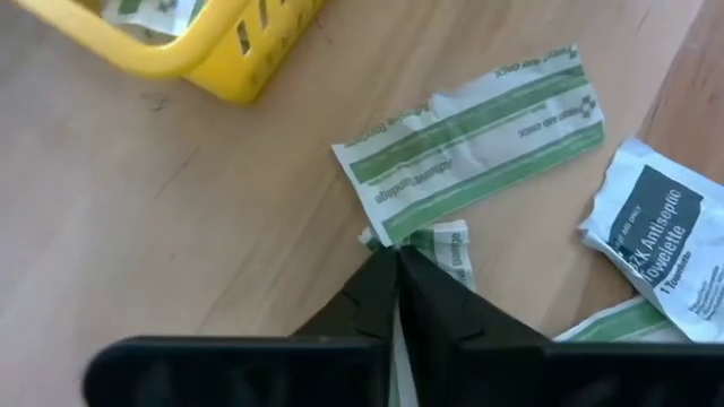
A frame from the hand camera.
Q1. I'd like the distance from the camera to point x=431, y=72.
A1. Seen from the camera, point x=431, y=72 lies at a depth of 8.3 centimetres.

Q2. the smaller green scrap at x=446, y=245 further than 4 centimetres from cam
A2. yes

Q3. Compute the norm of the vector from the smaller green scrap at x=446, y=245 to point x=457, y=309.
A3. The distance separating the smaller green scrap at x=446, y=245 and point x=457, y=309 is roughly 1.9 centimetres.

Q4. how far is point x=431, y=72 from point x=445, y=54 in real life
A4. As the crow flies, point x=445, y=54 to point x=431, y=72 is 0.5 centimetres.

Q5. Distance of point x=635, y=140 from the lens?
A5. Point x=635, y=140 appears at a camera distance of 8.6 centimetres.

